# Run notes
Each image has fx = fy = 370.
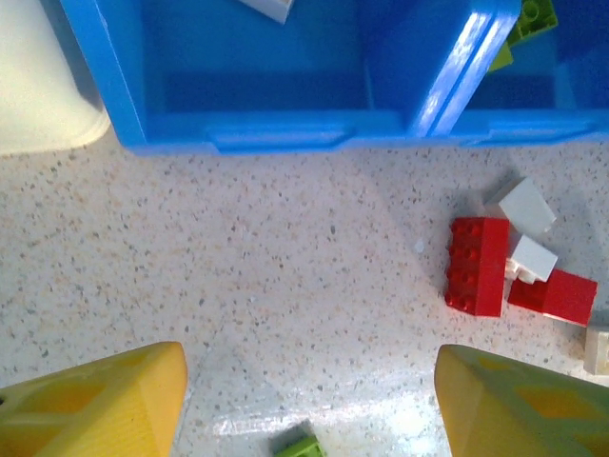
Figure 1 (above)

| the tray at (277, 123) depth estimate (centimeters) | 18.1 |
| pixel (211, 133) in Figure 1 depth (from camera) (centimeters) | 17.6 |
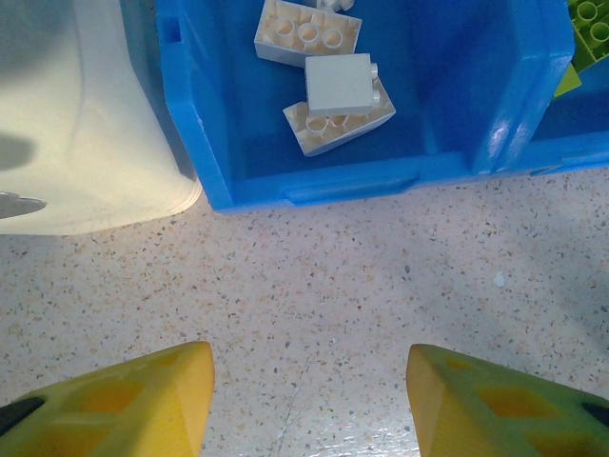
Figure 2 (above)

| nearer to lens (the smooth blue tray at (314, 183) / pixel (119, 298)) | smooth blue tray at (314, 183) |
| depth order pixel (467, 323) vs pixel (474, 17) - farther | pixel (467, 323) |
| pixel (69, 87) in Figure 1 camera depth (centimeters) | 15.7 |
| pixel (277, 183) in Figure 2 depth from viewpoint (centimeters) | 19.8 |
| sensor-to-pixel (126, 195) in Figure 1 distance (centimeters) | 21.9 |
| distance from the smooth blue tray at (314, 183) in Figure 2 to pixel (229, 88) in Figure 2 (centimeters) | 9.4 |
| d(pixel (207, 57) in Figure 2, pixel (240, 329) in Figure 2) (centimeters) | 16.6 |
